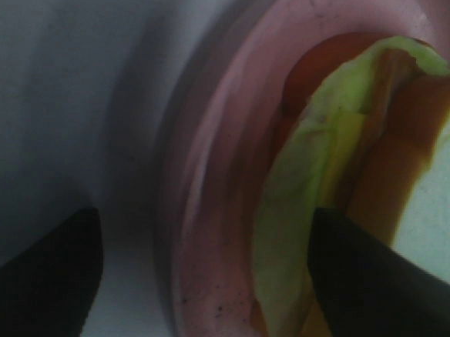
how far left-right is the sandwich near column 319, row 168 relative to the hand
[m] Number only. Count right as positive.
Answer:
+0.043
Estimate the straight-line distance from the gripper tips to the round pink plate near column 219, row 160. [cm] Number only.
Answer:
3.3
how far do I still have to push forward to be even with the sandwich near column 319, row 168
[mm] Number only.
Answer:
27
